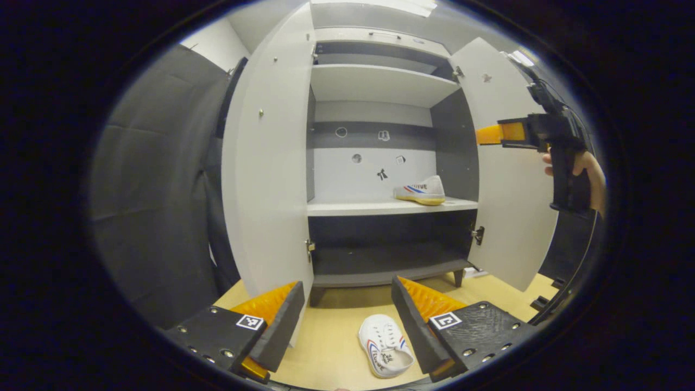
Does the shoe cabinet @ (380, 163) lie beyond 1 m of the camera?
Nope
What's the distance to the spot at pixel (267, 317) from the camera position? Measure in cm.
7.8 cm
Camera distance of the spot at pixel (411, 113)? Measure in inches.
25.2 in
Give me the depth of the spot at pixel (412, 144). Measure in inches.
26.2 in
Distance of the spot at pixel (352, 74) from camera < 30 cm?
Nope
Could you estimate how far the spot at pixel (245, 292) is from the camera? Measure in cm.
45.0 cm
